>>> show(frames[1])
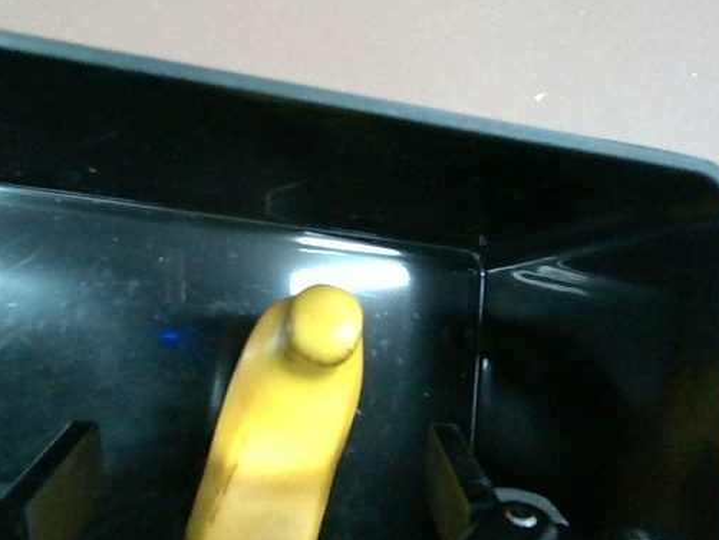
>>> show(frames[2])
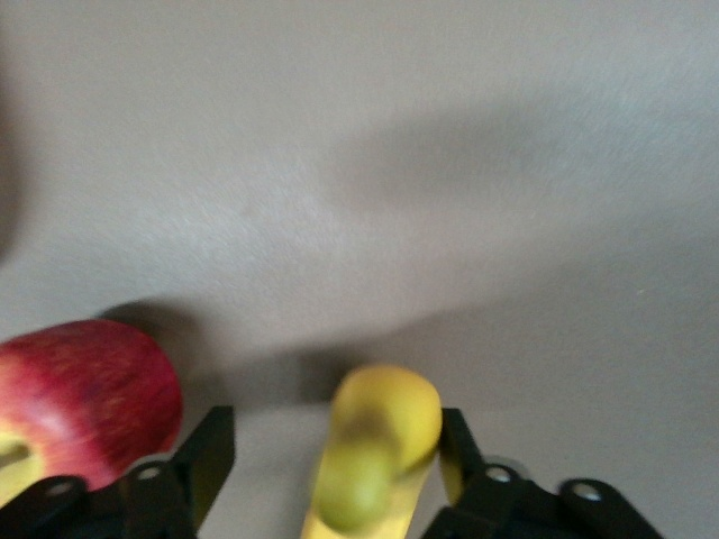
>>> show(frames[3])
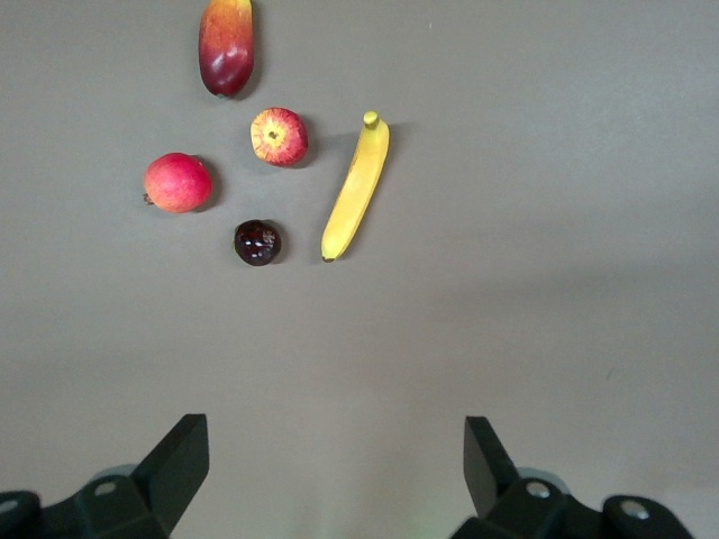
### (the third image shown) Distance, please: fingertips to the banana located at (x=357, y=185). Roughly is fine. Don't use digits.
four hundred fifteen millimetres

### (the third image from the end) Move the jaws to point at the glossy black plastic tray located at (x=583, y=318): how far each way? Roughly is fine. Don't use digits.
right: ninety-seven millimetres, then up: forty-one millimetres

